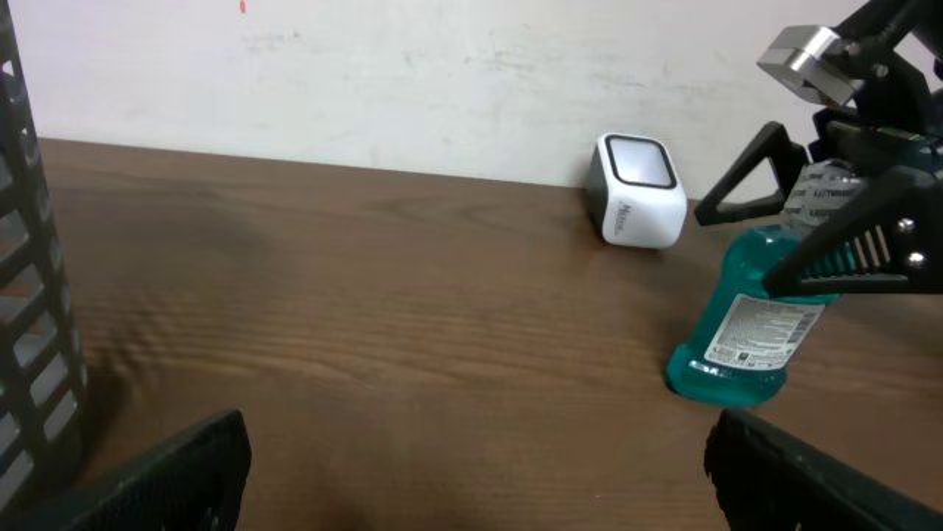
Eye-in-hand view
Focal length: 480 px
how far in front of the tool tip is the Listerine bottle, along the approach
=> Around 7.4 inches to go.
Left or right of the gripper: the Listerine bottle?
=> Looks like right.
